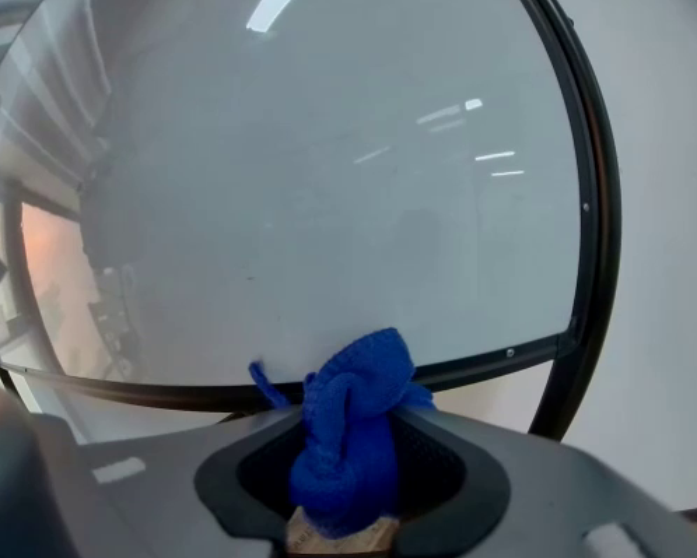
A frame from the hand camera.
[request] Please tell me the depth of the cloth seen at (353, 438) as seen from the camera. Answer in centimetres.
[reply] 7.9cm.
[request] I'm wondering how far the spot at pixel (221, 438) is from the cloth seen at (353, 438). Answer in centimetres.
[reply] They're about 5.5cm apart.
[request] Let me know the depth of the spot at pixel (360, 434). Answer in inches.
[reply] About 3.1in from the camera.
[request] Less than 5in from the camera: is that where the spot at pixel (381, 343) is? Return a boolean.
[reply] true
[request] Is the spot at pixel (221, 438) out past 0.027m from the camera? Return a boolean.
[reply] true
